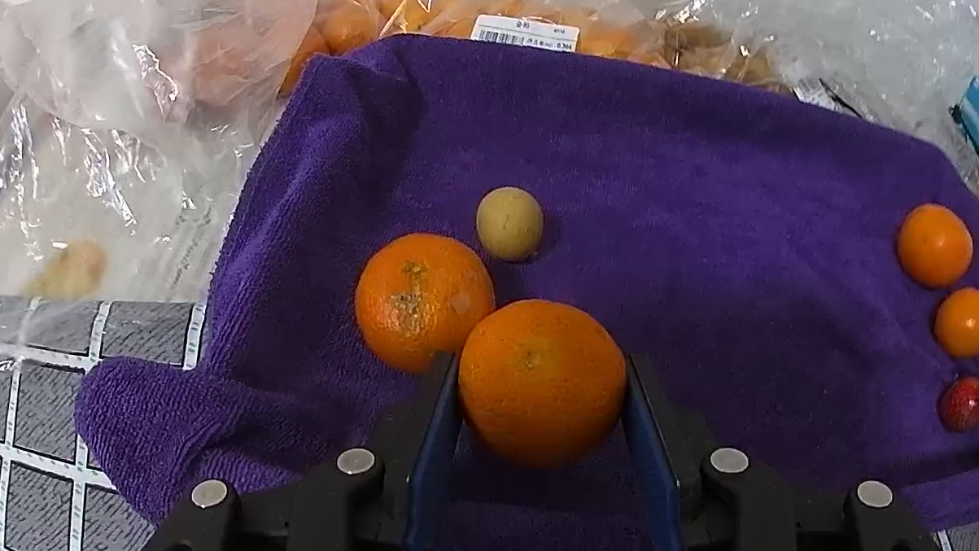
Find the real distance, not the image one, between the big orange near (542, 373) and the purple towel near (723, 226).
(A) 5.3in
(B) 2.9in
(A) 5.3in
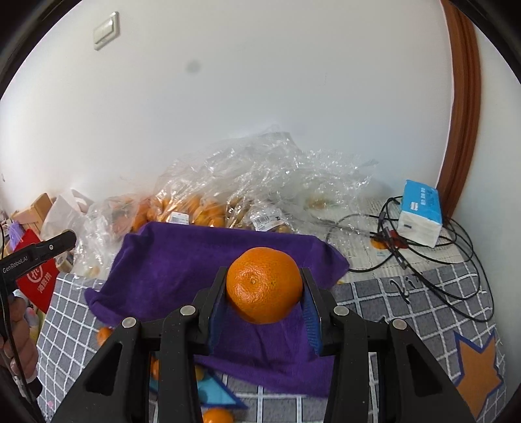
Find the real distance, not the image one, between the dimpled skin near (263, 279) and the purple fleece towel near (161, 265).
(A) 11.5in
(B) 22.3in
(A) 11.5in
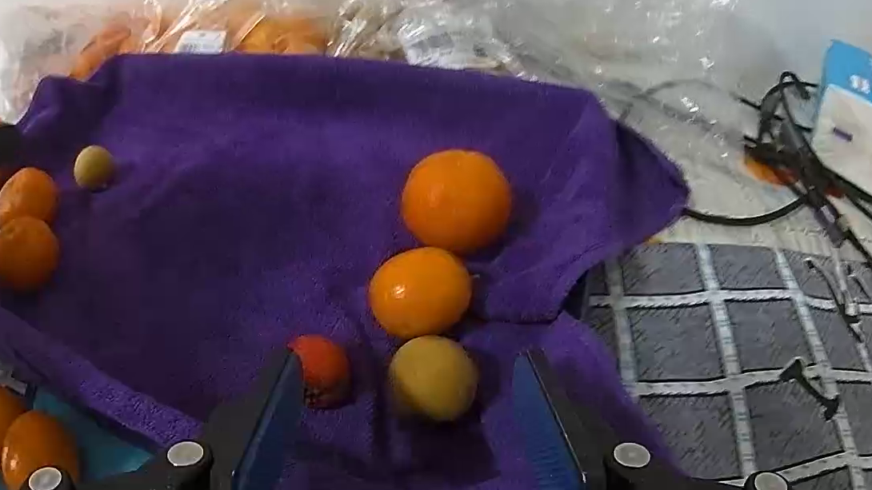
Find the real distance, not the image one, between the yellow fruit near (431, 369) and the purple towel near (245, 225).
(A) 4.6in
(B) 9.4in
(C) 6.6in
(A) 4.6in
